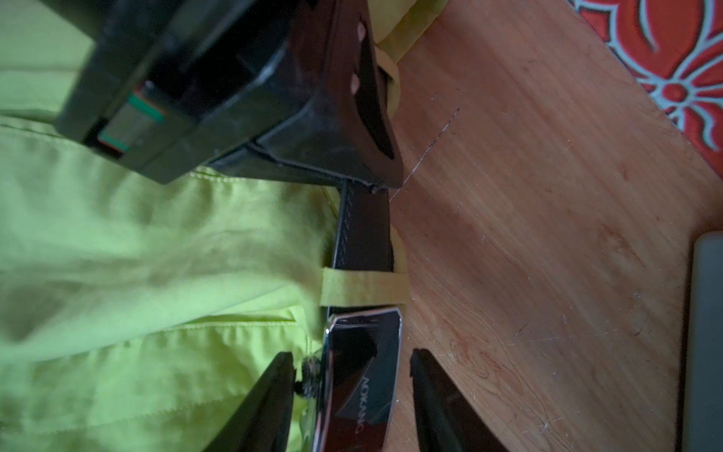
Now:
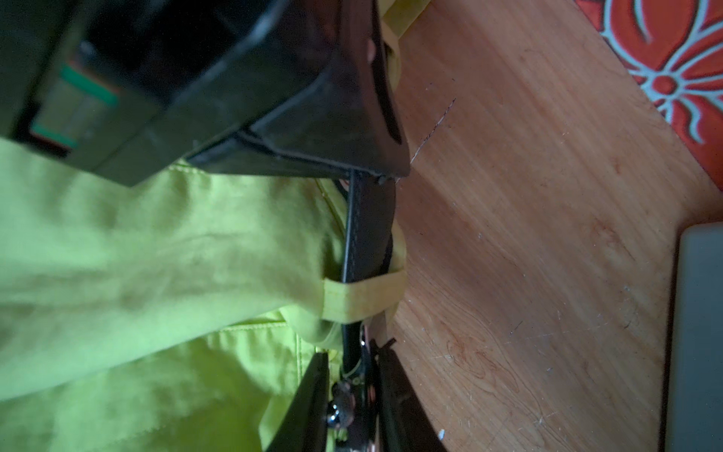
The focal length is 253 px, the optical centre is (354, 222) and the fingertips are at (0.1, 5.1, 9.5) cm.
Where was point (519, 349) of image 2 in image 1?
[523, 352]
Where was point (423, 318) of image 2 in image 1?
[426, 316]
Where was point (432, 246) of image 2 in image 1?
[436, 247]
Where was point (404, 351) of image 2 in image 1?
[408, 348]
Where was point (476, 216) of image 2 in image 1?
[480, 219]
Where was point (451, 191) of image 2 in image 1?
[455, 194]
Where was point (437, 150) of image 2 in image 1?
[442, 155]
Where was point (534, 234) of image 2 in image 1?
[539, 238]
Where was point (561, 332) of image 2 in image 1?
[567, 336]
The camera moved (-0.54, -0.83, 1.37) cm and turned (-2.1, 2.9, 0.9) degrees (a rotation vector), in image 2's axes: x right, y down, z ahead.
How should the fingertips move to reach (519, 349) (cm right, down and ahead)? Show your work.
Match in image 1: (523, 352)
Lens distortion: small
With the camera's turn undone = (523, 352) rotated by (2.1, -2.9, -0.9) degrees = (504, 334)
Parallax in x = 504 - 519 = -15 px
Pixels from centre = 504 - 354 = 150 px
Depth = (focal length * move right - pixels from centre * move ahead) / parallax = (253 * (-0.54) - 150 * 1.37) / (-15) = (-136.62 - 205.5) / (-15) = -342.12 / (-15) = 22.8 cm
Right of the camera: about 14.8 cm
Down from the camera: about 10.7 cm
Offset = (right, down, depth) - fingertips = (14.8, 10.7, 22.8) - (0.1, 5.1, 9.5) = (14.7, 5.6, 13.3) cm
Between the fingers? no
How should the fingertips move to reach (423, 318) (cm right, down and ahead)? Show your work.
Match in image 1: (426, 316)
Lens distortion: small
With the camera's turn undone = (426, 316) rotated by (2.1, -2.9, -0.9) degrees = (413, 303)
Parallax in y = 303 - 318 = -15 px
Pixels from centre = 303 - 222 = 81 px
Depth = (focal length * move down - pixels from centre * move ahead) / parallax = (253 * (-0.83) - 81 * 1.37) / (-15) = (-209.99 - 110.97) / (-15) = -320.96 / (-15) = 21.4 cm
Right of the camera: about 5.8 cm
Down from the camera: about 7.5 cm
Offset = (right, down, depth) - fingertips = (5.8, 7.5, 21.4) - (0.1, 5.1, 9.5) = (5.7, 2.4, 11.9) cm
Between the fingers? no
